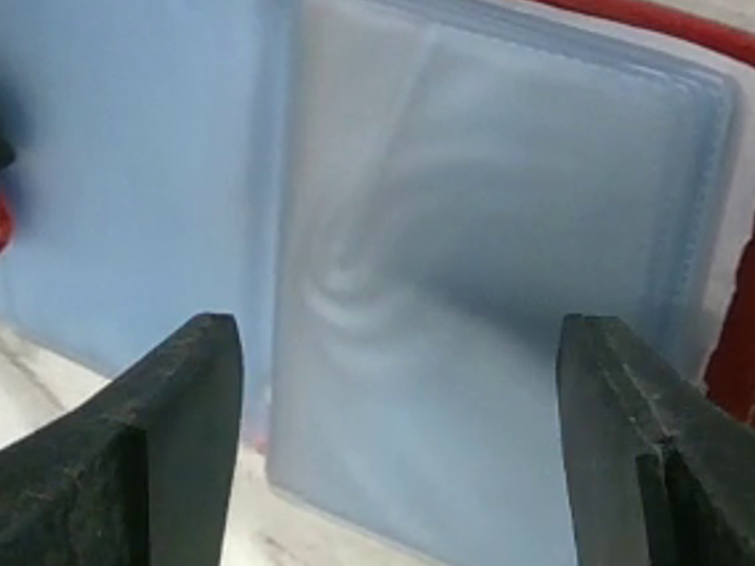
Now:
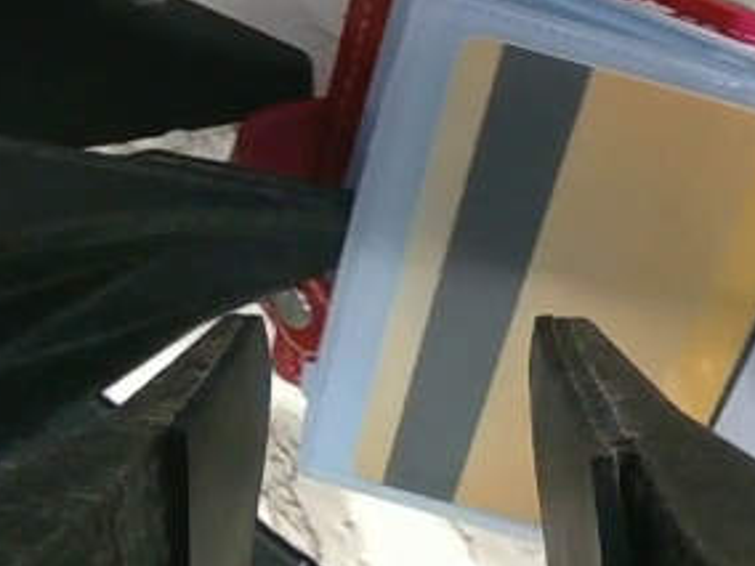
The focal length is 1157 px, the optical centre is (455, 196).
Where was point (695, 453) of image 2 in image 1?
on the gripper
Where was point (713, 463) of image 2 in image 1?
on the gripper
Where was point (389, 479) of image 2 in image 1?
hidden
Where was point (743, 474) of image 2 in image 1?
on the gripper
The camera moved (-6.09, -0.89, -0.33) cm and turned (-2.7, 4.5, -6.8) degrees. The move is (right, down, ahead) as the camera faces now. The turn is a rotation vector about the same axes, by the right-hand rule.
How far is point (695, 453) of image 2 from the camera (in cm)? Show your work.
Match in image 1: it moves with the camera, so can't triangulate
Estimated depth ≈ 9.7 cm
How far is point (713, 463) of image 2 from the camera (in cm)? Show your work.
Match in image 1: it moves with the camera, so can't triangulate
Estimated depth ≈ 9.4 cm
